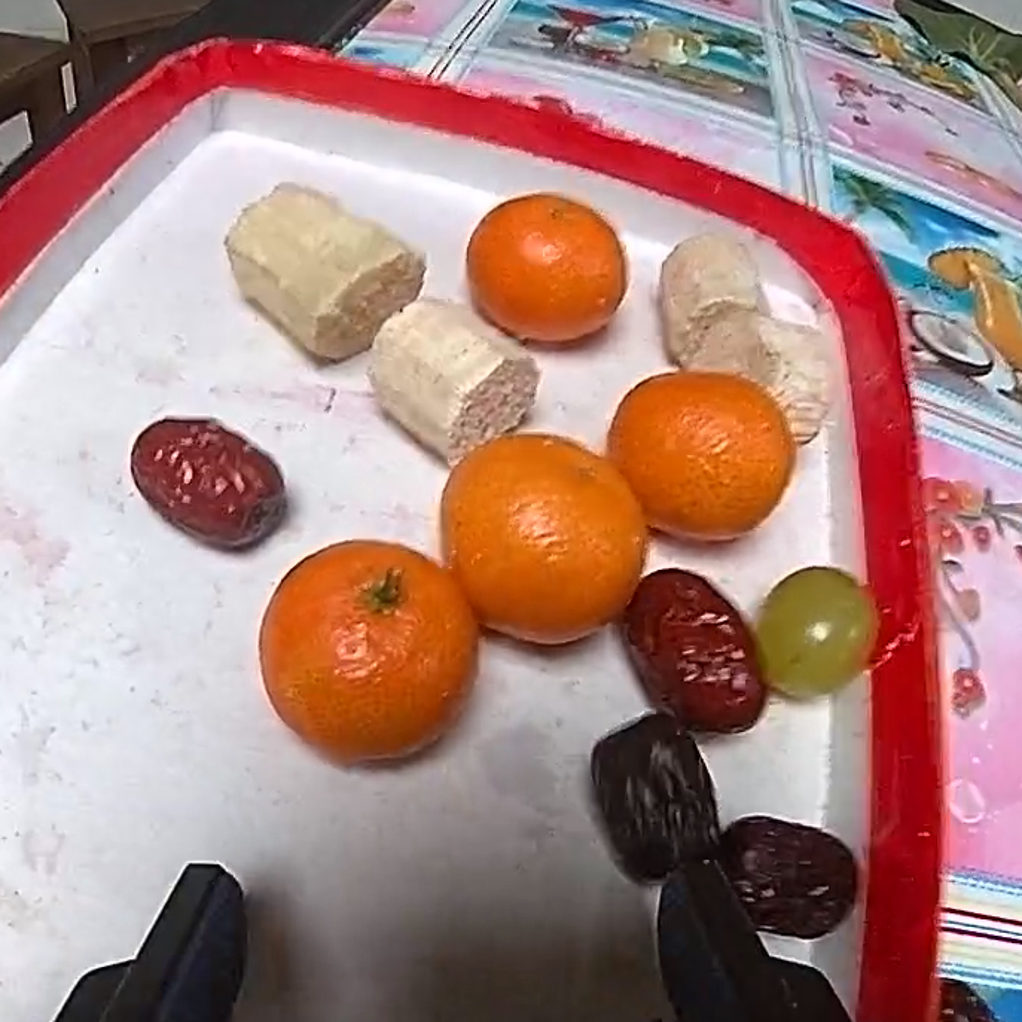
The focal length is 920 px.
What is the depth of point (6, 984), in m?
0.12
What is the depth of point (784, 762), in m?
0.16
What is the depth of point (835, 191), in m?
0.29
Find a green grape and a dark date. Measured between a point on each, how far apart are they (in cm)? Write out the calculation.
Green grape: pixel (812, 627), depth ≈ 15.8 cm
Dark date: pixel (689, 640), depth ≈ 15.2 cm
Offset across the image ≈ 2.6 cm
Depth offset = 15.8 - 15.2 = 0.6 cm
Distance = √(offset across the image² + depth offset²) = √(2.6² + 0.6²) = 2.7 cm
